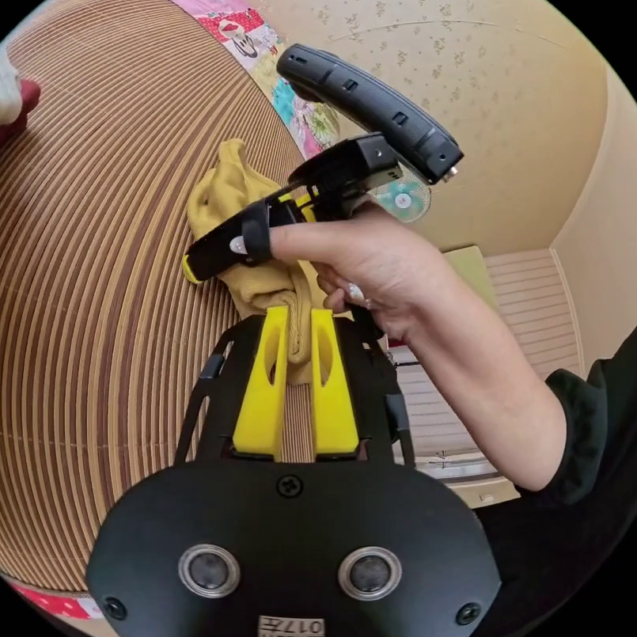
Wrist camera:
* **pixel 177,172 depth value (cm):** 20.8
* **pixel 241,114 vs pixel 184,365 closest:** pixel 184,365
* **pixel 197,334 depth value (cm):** 23.1
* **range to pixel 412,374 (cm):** 286.0
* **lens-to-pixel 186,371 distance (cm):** 21.0
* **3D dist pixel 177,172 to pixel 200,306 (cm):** 17.7
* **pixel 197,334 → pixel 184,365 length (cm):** 4.0
